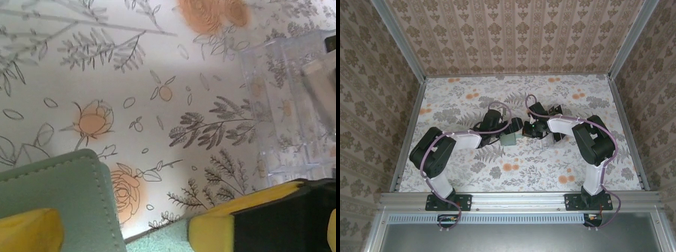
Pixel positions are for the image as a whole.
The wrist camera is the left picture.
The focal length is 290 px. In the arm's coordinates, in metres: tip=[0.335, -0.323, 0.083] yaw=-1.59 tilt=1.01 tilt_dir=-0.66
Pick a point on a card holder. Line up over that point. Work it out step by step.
Card holder: pixel (82, 195)
Spot straight below the gripper: (111, 214)
Offset right in the picture: about -0.024 m
Offset up in the picture: about 0.009 m
Picture right, in the arm's axes = (cos(yaw), sin(yaw)) = (cos(-1.59), sin(-1.59)) = (-0.019, -1.000)
Picture up, in the arm's axes = (-sin(yaw), cos(yaw)) = (1.000, -0.019)
Move = offset right * picture right + offset up * picture up = -0.024 * (-0.019, -1.000) + 0.009 * (1.000, -0.019) = (0.009, 0.024) m
Goal = tip + move = (0.335, -0.323) + (0.009, 0.024) = (0.344, -0.299) m
Distance to move = sqrt(0.009^2 + 0.024^2) = 0.026 m
Lined up before moving (within 0.02 m)? 0.026 >= 0.02, so no
